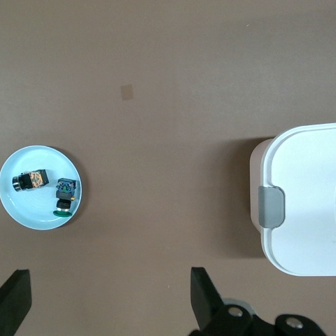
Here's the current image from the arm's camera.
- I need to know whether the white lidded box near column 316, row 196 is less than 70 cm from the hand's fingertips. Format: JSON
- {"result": true}
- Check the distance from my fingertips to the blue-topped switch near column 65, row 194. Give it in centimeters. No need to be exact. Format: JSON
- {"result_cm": 42}
